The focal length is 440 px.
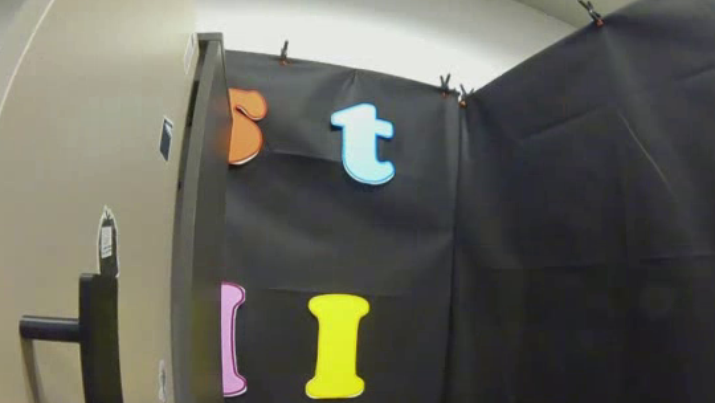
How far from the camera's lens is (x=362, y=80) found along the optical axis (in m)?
1.174

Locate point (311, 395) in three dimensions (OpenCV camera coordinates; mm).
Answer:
(-108, 507, 883)

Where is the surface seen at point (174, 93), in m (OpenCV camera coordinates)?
(-0.171, -0.121, 0.365)

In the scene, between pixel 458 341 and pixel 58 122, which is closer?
pixel 58 122

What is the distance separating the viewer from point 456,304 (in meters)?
1.027

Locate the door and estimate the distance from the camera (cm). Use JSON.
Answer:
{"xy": [62, 216], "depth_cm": 14.7}

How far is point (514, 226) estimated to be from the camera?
0.904m

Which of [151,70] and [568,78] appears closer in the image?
[151,70]

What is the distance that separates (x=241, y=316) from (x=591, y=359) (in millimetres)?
731

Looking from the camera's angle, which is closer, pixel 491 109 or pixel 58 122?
pixel 58 122

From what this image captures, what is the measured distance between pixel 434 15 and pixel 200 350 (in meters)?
1.485

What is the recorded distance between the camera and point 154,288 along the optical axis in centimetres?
31.2

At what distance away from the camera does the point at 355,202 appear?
1.050 metres

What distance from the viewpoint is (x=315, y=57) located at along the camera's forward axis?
1187 millimetres

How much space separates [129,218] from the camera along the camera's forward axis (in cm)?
24.9

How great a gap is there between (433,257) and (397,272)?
0.110 meters

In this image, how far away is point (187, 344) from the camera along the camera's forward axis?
0.367 metres

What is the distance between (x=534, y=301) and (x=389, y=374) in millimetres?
412
